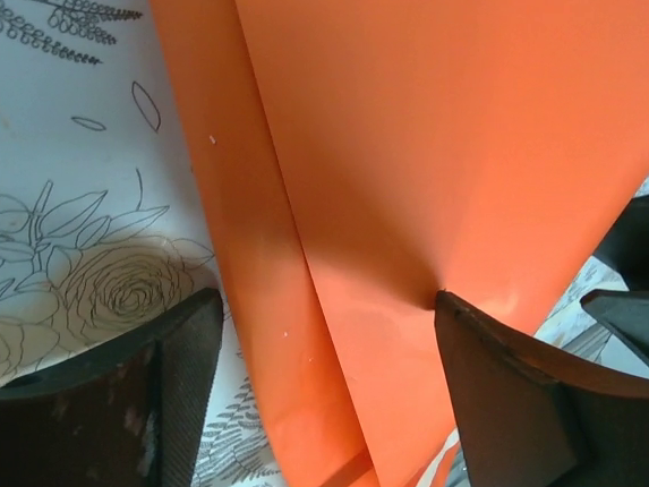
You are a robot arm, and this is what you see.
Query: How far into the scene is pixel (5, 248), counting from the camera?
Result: about 10.3 cm
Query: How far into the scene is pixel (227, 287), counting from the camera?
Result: about 13.9 cm
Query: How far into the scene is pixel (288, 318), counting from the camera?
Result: about 14.9 cm
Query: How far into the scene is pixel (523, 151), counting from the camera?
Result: about 17.0 cm
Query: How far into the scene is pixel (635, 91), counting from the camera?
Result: about 18.7 cm
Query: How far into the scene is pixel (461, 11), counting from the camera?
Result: about 13.1 cm
